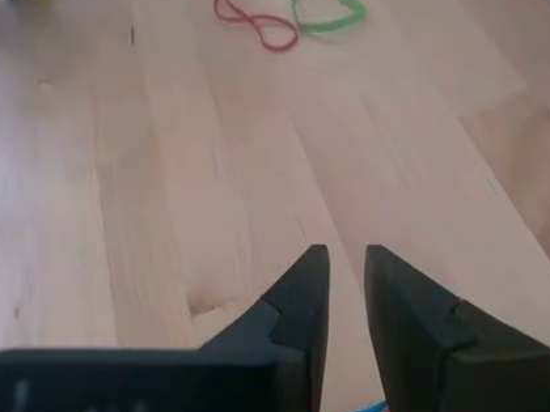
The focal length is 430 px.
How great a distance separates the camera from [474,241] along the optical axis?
216mm

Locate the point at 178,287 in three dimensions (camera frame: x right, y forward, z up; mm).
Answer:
(-55, 251, -47)

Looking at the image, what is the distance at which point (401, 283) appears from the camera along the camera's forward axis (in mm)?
81

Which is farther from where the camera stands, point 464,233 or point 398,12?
point 398,12

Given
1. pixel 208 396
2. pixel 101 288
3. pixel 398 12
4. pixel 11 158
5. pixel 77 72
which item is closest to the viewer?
pixel 208 396

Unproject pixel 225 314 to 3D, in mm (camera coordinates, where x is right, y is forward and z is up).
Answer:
(-26, 236, -60)

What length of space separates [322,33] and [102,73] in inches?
7.19

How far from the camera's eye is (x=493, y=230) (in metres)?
0.215

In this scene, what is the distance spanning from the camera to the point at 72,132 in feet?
1.096

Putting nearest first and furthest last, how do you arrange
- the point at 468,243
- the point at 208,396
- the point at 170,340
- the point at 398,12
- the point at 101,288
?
1. the point at 208,396
2. the point at 468,243
3. the point at 170,340
4. the point at 101,288
5. the point at 398,12

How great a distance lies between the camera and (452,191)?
231 mm

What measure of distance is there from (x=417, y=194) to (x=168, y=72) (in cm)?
21.5

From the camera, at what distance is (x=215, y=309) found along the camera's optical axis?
0.239 metres

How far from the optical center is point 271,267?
0.241 metres

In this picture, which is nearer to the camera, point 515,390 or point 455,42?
point 515,390

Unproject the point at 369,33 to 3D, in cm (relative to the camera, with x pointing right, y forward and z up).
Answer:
(6.8, 29.8, 12.4)

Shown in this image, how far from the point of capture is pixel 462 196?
0.228 metres

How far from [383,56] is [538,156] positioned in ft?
0.395

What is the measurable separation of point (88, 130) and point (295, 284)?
297 millimetres

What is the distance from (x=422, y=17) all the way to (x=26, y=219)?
0.311m

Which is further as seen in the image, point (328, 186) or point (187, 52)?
point (187, 52)

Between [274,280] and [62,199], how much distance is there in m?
0.170

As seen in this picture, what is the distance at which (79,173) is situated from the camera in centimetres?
31.3
